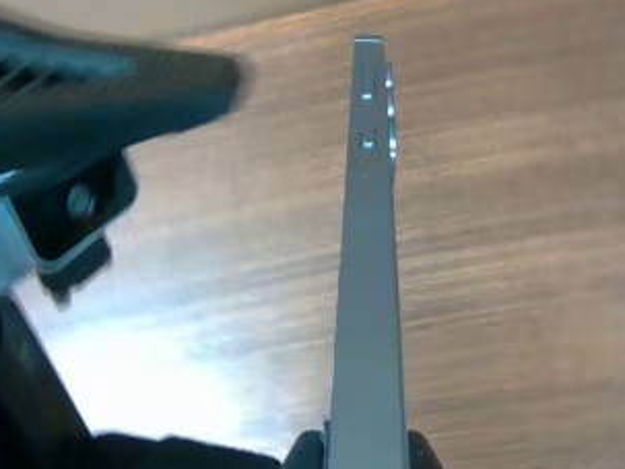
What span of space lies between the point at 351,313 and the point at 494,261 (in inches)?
13.82

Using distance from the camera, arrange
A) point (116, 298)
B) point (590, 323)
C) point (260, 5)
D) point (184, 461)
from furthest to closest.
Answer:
point (260, 5) > point (116, 298) > point (590, 323) > point (184, 461)

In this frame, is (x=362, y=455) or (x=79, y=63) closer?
(x=362, y=455)

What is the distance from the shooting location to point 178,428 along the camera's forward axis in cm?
43.9

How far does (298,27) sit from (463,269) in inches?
10.00

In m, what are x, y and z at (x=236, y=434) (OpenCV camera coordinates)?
(-0.046, 0.125, 0.426)

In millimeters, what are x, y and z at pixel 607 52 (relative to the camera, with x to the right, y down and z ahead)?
(214, -131, 465)

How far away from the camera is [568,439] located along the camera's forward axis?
1.217 ft

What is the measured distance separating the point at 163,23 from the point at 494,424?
41.9 cm

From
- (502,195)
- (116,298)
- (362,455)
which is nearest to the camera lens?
(362,455)

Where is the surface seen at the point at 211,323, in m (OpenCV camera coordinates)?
(-0.067, 0.060, 0.463)

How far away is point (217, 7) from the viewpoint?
563 millimetres

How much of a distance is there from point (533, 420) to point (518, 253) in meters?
0.105

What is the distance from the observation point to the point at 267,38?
55.7 cm

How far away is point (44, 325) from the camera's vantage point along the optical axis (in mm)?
500

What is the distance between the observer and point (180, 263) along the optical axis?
1.606ft

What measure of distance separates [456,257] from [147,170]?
25.2 centimetres

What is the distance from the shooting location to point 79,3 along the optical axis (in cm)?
55.4

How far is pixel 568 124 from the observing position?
1.478 feet

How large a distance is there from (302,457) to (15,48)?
0.255ft

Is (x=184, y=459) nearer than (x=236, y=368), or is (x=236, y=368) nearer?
(x=184, y=459)

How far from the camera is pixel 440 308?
0.423 m

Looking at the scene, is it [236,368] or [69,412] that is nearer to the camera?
[69,412]
